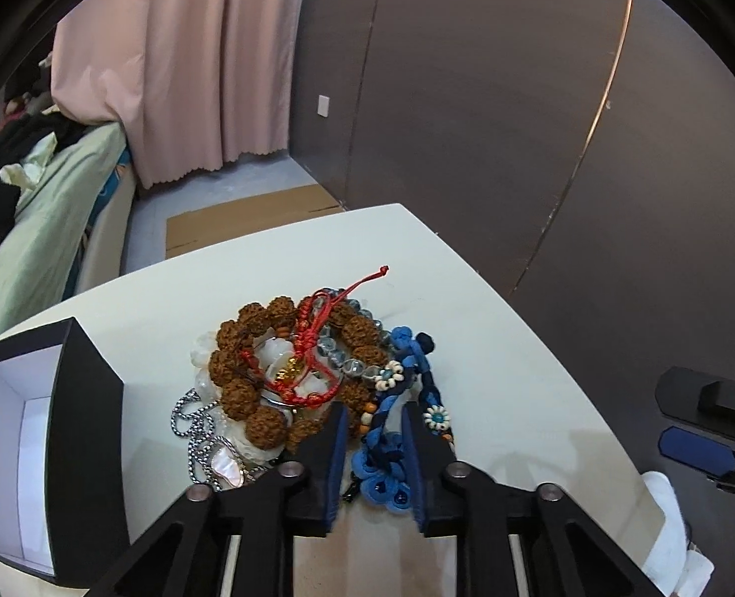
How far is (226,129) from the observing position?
3.765 ft

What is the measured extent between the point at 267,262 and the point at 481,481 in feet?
0.629

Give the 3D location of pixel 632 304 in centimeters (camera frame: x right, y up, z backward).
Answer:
(41.9, 0.4, -35.1)

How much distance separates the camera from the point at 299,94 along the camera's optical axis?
1.190 meters

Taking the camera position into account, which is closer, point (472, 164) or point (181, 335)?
point (181, 335)

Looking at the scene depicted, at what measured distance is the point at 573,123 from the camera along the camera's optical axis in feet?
1.171

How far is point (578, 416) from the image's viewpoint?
145mm

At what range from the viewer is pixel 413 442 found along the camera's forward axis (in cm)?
8.7

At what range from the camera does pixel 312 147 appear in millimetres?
1229

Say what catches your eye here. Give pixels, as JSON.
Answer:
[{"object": "steel chain", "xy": [195, 424]}, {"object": "blue braided cord bracelet", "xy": [387, 464]}, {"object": "red cord", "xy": [315, 329]}, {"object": "open black box", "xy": [46, 434]}]

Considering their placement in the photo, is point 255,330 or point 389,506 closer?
point 389,506

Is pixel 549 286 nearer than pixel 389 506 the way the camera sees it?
No

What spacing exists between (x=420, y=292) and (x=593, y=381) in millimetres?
468

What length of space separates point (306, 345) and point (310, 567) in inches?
3.96

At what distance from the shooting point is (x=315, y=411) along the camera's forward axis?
12.6cm

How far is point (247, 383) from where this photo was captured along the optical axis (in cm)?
12.0

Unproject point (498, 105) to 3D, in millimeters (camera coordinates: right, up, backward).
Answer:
(245, 380, -467)

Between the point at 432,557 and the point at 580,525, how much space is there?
3.16 inches
